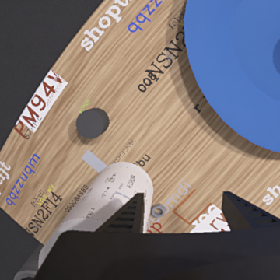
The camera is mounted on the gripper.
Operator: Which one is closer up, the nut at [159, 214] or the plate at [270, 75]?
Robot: the plate
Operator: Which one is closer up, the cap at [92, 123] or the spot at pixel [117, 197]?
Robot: the spot at pixel [117, 197]
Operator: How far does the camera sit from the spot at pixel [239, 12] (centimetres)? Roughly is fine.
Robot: The depth is 21cm.
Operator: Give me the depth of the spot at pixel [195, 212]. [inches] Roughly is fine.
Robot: Its depth is about 10in.
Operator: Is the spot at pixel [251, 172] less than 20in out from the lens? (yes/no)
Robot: yes
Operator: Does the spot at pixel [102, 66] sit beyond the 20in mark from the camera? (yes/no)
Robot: no
